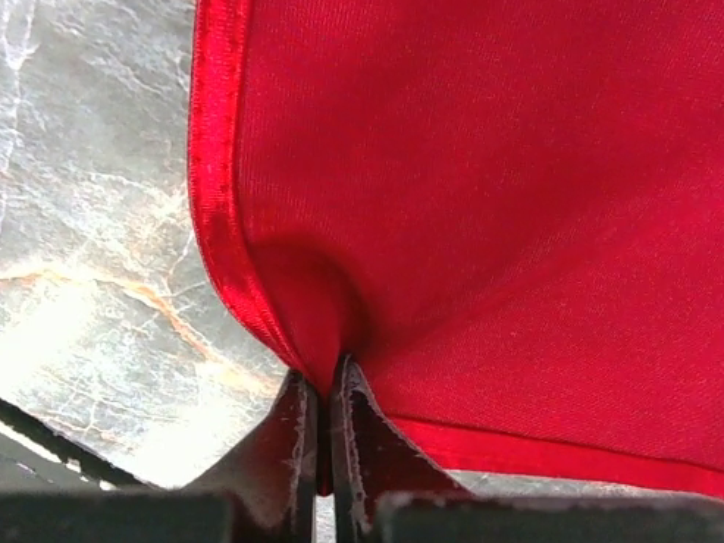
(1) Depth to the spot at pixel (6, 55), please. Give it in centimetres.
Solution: 10.5 cm.
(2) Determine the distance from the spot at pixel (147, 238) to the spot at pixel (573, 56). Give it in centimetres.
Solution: 8.6 cm.
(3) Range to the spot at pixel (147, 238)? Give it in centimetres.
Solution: 12.6 cm.
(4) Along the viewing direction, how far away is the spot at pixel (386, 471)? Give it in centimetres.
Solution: 8.3 cm.
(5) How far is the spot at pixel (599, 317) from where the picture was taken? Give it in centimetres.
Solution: 14.9 cm.
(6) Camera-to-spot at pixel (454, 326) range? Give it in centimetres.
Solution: 14.6 cm.
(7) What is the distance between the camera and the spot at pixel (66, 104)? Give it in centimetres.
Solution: 11.0 cm.
